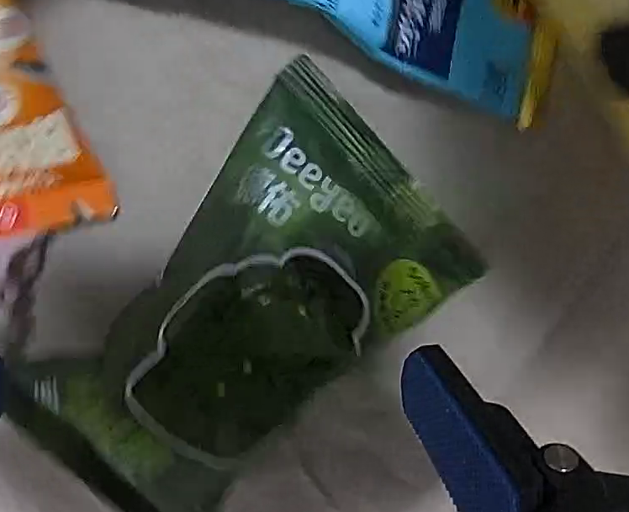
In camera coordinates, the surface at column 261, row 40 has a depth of 10.8 cm.
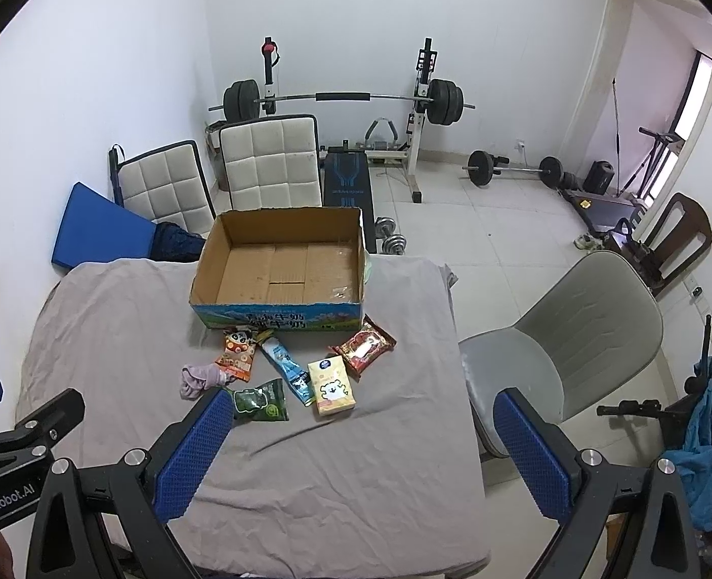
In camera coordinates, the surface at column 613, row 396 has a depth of 117.2 cm.
